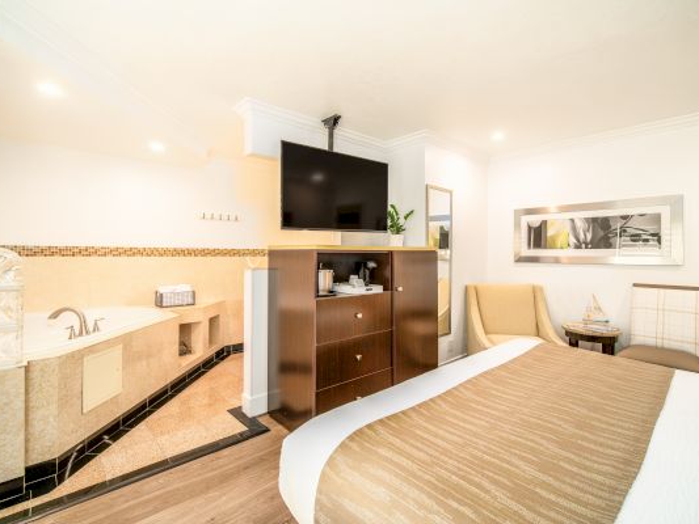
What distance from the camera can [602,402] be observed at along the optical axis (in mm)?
1389

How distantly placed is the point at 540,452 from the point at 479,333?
260cm

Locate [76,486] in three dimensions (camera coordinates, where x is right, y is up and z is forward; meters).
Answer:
(-1.55, -1.28, 1.88)

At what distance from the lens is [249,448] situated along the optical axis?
7.34 feet

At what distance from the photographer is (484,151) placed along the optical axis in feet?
13.0

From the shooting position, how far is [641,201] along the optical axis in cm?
313

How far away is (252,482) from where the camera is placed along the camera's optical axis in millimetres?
1900

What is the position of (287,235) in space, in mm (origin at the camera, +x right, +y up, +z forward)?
(-893, 394, 4729)

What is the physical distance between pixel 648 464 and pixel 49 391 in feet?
9.44

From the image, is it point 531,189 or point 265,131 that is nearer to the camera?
point 265,131

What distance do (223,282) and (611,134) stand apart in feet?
15.7

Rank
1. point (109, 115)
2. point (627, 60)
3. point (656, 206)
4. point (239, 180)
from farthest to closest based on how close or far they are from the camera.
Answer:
point (239, 180), point (656, 206), point (109, 115), point (627, 60)

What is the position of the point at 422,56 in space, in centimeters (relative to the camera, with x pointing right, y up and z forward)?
(48, 133, 208)

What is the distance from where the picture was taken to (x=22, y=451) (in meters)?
1.85

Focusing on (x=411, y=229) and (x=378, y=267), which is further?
(x=411, y=229)

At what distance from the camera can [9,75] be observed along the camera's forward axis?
2007mm

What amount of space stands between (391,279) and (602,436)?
1.73 m

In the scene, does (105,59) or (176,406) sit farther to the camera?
(176,406)

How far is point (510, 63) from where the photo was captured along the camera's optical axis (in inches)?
84.0

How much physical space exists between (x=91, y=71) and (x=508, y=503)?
314 cm

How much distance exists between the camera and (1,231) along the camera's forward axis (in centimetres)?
311

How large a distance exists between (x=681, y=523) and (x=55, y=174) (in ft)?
15.9

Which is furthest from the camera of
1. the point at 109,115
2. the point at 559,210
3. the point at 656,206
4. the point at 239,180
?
the point at 239,180
